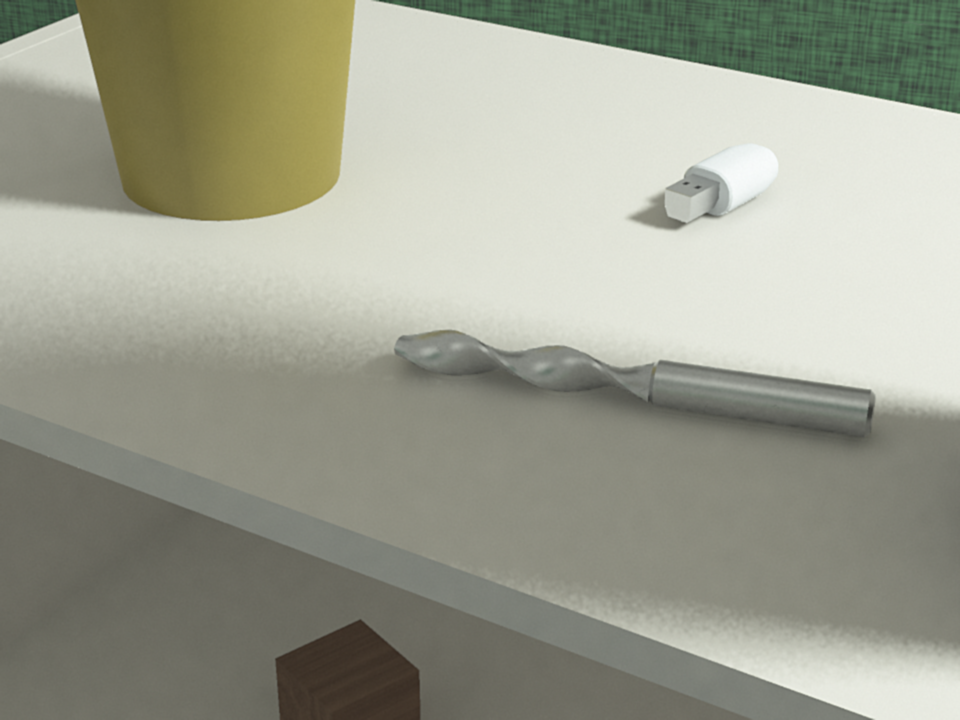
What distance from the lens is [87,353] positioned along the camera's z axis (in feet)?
1.230

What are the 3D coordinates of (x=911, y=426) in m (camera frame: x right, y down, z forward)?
(0.086, 0.013, 0.348)

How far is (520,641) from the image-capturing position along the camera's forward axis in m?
0.608

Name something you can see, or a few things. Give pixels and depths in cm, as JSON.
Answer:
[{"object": "plug", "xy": [721, 182], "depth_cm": 42.9}]

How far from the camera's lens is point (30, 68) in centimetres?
52.8

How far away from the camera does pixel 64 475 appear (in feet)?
2.003

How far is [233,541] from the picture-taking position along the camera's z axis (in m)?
0.661

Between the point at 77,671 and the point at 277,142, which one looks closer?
the point at 277,142

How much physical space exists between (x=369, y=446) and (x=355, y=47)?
23.2 centimetres

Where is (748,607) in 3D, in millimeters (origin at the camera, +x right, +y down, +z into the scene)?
(45, 42, 298)

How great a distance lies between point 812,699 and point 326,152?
0.701 ft

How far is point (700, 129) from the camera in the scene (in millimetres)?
484

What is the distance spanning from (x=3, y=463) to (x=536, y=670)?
0.191m

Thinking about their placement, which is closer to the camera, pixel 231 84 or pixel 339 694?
pixel 231 84

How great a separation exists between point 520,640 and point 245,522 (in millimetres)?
290

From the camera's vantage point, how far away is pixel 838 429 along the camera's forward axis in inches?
13.47

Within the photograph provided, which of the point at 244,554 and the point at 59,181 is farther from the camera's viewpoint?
the point at 244,554

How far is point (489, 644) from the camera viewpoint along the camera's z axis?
1.991 ft
